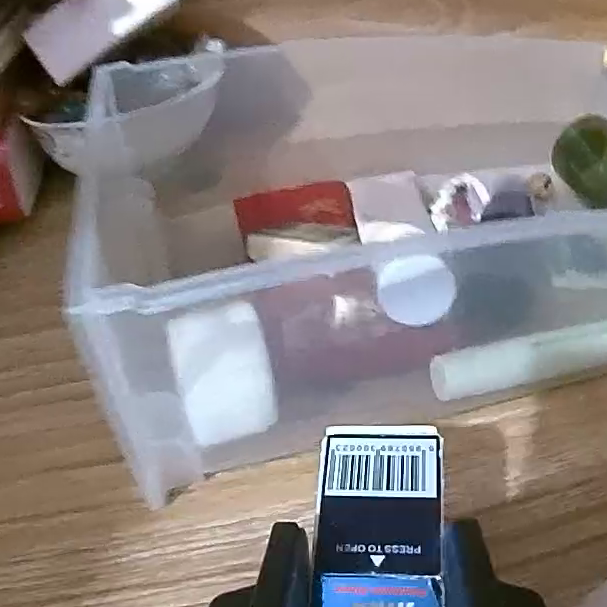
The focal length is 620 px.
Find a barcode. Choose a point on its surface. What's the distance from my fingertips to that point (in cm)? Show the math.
Where the fingertips would meet: at (375, 545), depth ≈ 13.1 cm
Barcode: at (364, 467), depth ≈ 13.5 cm
Ahead = object depth − fingertip depth = 13.5 − 13.1 = 0.4 cm
Right of the fingertips ≈ -0.2 cm
Down from the fingertips ≈ -1.7 cm
Total distance = √(ahead² + right² + down²) = √(0.4² + (-0.2)² + (-1.7)²) = 1.8 cm
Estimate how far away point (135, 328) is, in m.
0.122
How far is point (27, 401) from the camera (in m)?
0.194
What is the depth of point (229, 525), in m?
0.169
